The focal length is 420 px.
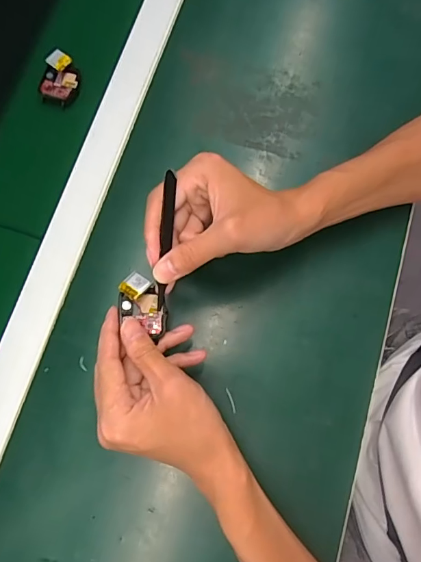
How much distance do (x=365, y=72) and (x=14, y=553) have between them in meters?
0.578

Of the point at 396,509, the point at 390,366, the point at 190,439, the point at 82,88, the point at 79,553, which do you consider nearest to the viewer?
the point at 190,439

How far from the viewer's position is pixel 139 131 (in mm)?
430

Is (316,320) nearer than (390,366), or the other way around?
(316,320)

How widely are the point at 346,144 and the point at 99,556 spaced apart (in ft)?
1.486

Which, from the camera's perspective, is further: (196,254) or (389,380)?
(389,380)

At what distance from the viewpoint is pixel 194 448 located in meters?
0.284

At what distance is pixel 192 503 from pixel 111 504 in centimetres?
6.9

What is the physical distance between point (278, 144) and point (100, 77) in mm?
222

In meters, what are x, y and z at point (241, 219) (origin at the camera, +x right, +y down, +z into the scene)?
(0.022, -0.044, 0.307)

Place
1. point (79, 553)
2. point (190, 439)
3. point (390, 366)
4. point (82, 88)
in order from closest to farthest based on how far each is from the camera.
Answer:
point (190, 439), point (79, 553), point (82, 88), point (390, 366)

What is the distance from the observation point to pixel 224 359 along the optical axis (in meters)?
0.379

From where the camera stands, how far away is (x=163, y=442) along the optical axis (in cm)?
28.1

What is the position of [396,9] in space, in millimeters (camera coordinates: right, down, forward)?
(209, -305, 493)

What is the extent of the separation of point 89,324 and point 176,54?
307 mm

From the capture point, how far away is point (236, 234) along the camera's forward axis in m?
0.303

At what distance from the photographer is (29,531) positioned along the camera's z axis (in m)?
0.337

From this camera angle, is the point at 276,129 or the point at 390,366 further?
the point at 390,366

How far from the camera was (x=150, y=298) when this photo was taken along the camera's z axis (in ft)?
1.136

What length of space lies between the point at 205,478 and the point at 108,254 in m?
0.225

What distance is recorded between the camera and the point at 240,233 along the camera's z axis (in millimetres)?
305

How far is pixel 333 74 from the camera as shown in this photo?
470 mm

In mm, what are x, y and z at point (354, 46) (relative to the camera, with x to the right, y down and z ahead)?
(160, -259, 483)
